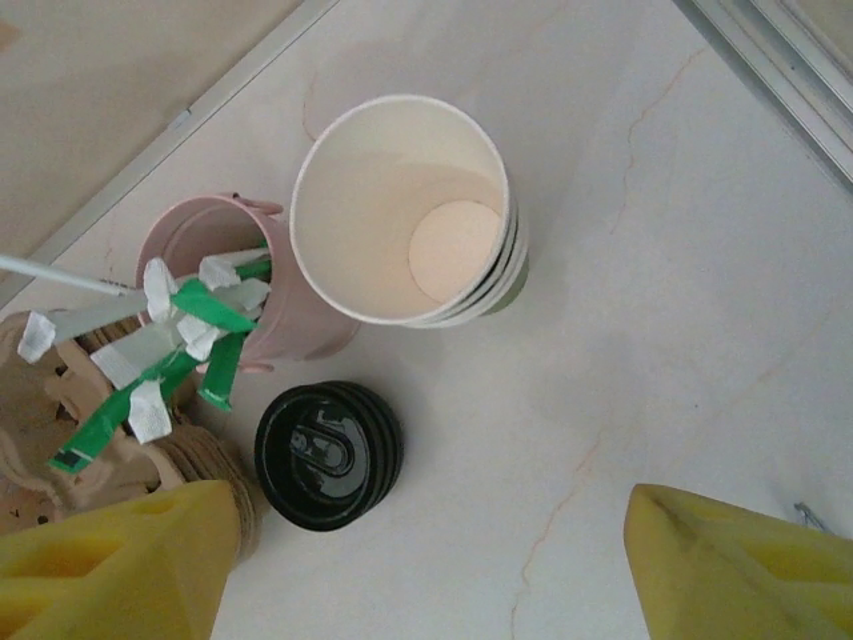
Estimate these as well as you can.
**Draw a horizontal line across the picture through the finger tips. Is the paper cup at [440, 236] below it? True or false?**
false

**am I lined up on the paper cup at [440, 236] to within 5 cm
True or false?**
true

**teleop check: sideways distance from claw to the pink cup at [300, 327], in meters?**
0.076 m left

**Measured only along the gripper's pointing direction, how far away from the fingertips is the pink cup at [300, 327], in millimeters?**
204 mm

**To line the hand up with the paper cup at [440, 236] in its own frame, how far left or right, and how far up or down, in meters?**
0.006 m right, then 0.027 m down

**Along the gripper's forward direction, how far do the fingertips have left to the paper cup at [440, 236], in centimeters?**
24.3 cm

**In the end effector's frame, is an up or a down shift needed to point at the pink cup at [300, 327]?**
down

